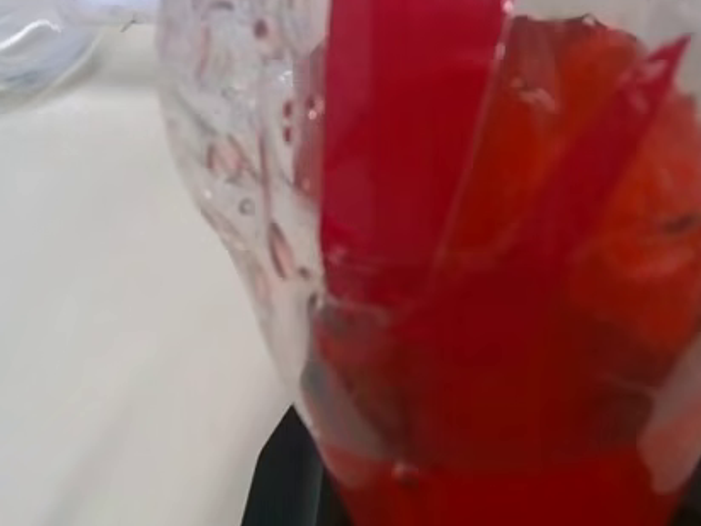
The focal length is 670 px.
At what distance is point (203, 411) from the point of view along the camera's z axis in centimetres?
17.0

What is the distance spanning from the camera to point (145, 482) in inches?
6.33

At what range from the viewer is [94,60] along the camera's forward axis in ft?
0.940

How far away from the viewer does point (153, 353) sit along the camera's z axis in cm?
18.4

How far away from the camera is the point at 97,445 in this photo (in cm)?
17.0
